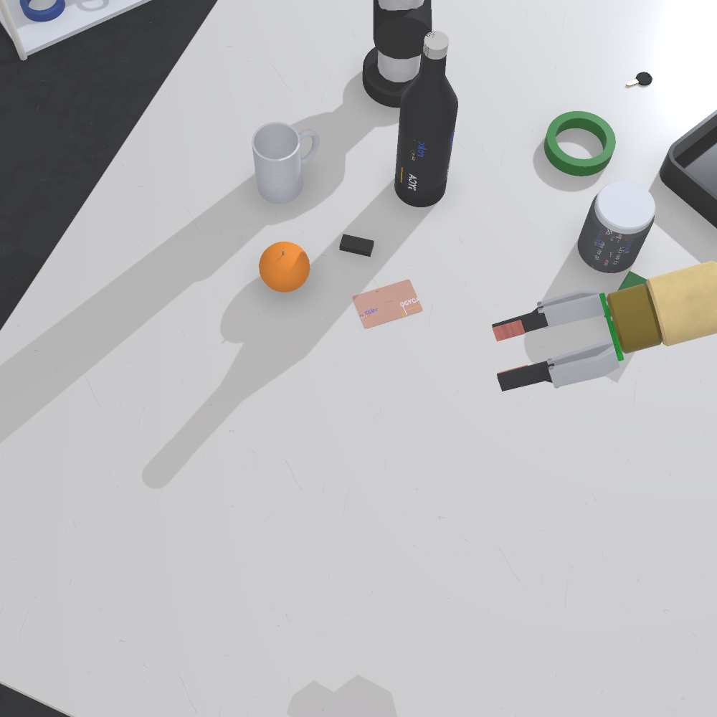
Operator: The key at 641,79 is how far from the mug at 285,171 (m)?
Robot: 0.60
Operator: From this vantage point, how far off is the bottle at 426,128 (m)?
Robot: 1.35
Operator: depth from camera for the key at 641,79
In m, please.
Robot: 1.62
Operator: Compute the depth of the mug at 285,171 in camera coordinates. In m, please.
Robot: 1.45
